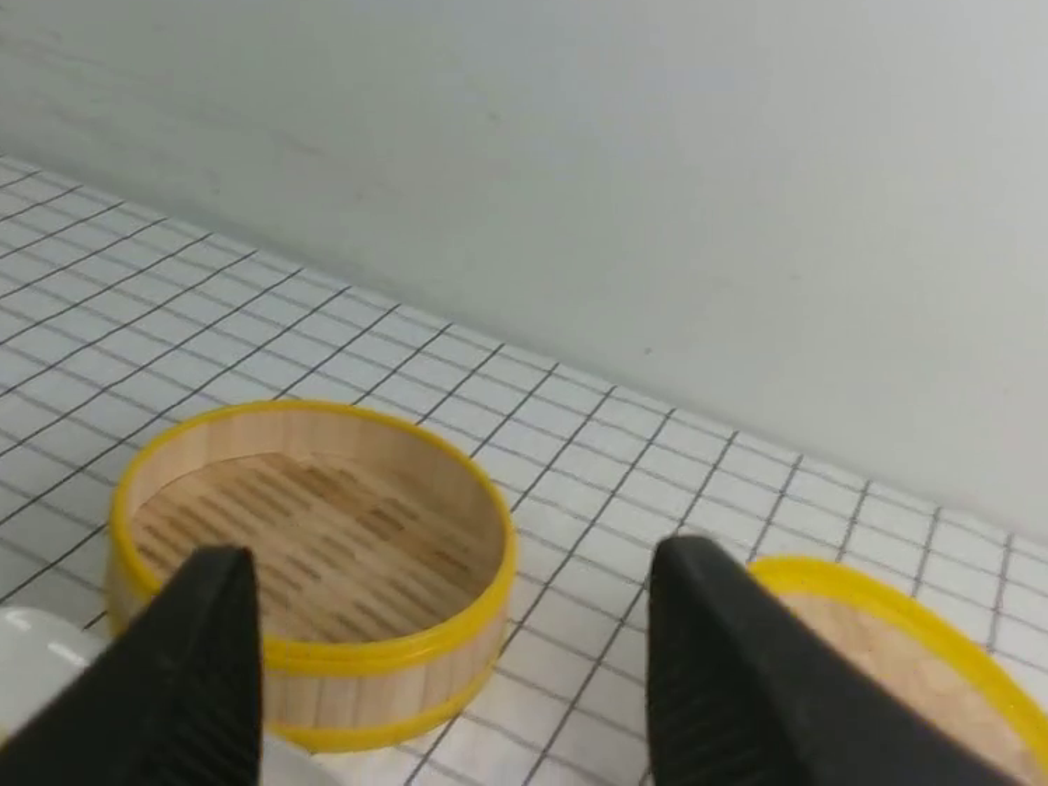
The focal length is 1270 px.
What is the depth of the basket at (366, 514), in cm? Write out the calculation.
Physical size ≈ 23.2 cm
Edges: (142, 450), (491, 669)
Size in pixels = √((491 − 142)² + (669 − 450)²) = 412 px
Depth = focal length × physical size ÷ size in pixels = 1270 × 23.2 ÷ 412 = 71.5 cm
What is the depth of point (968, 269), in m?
0.830
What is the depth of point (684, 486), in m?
0.882
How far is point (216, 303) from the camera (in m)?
1.043
